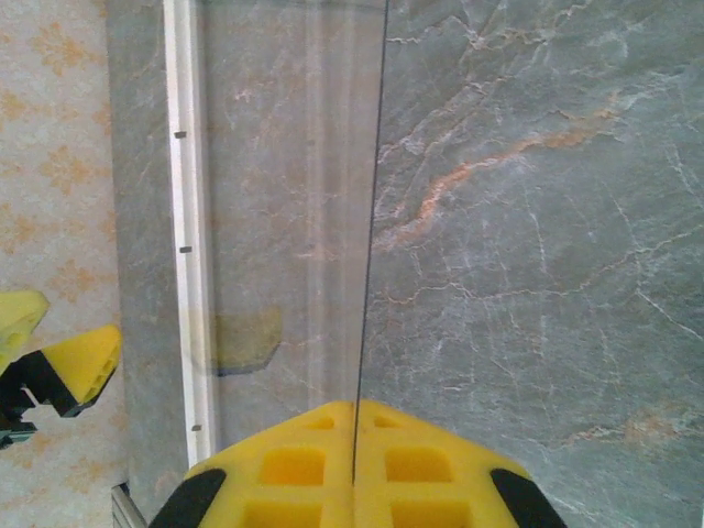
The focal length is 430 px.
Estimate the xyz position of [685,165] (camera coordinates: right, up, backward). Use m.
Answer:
(0.095, 0.027, -0.123)

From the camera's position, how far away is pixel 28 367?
34.1 centimetres

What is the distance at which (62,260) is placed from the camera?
1.795ft

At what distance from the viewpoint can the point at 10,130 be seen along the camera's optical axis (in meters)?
0.491

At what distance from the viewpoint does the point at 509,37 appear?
156mm

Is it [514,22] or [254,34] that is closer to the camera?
[514,22]

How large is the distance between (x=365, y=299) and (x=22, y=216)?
507 millimetres

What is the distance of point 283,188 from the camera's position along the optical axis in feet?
0.862

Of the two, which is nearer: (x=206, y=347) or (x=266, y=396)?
(x=266, y=396)

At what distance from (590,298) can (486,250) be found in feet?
0.136

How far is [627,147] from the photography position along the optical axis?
133 millimetres

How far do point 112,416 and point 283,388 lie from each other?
47.8 cm

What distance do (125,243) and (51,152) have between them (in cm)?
16.3

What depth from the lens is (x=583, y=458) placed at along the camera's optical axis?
0.152 m

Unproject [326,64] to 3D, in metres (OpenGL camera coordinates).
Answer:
(-0.016, 0.103, -0.226)

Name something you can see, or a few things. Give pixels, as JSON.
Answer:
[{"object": "clear pane", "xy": [285, 219]}]

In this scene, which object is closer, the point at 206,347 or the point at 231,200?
the point at 231,200

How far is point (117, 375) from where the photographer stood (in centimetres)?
61.6
